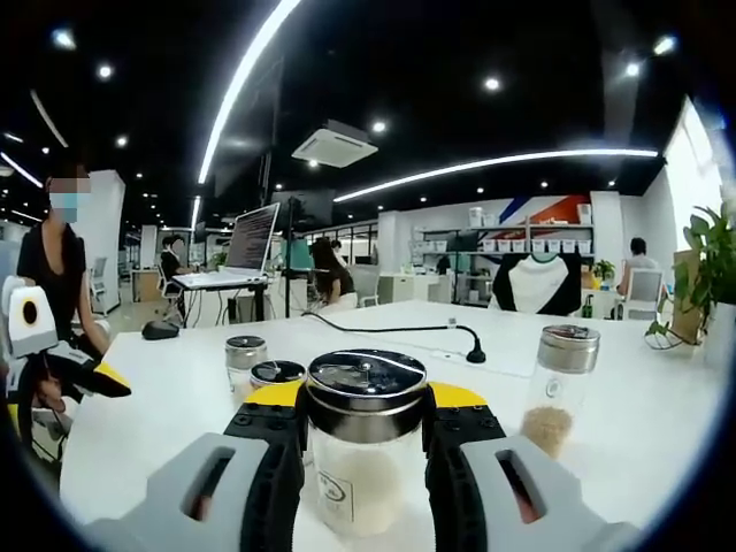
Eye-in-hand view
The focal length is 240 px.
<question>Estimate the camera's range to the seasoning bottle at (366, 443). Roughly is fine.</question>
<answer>Looking through the camera, the seasoning bottle at (366, 443) is about 8 cm away.</answer>
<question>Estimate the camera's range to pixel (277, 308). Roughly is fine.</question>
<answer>Looking through the camera, pixel (277, 308) is about 203 cm away.</answer>
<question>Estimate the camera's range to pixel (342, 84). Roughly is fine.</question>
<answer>Looking through the camera, pixel (342, 84) is about 204 cm away.</answer>
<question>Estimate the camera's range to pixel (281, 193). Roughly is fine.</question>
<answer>Looking through the camera, pixel (281, 193) is about 200 cm away.</answer>
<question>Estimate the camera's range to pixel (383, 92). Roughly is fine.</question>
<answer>Looking through the camera, pixel (383, 92) is about 219 cm away.</answer>
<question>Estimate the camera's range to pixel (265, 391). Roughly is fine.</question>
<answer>Looking through the camera, pixel (265, 391) is about 9 cm away.</answer>
